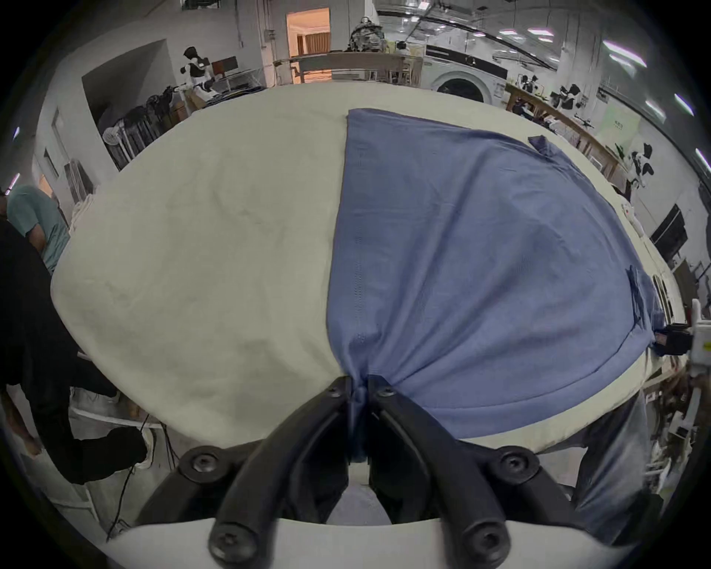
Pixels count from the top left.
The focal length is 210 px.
Measured from the camera, pixel 251,133 is 11 inches away.
Measured from the camera, pixel 504,223 is 7 inches away.
Measured from the camera, pixel 463,270 is 7 inches away.
Measured from the camera, pixel 300,158 is 9 inches away.
Measured from the camera, pixel 247,182 is 8 inches away.
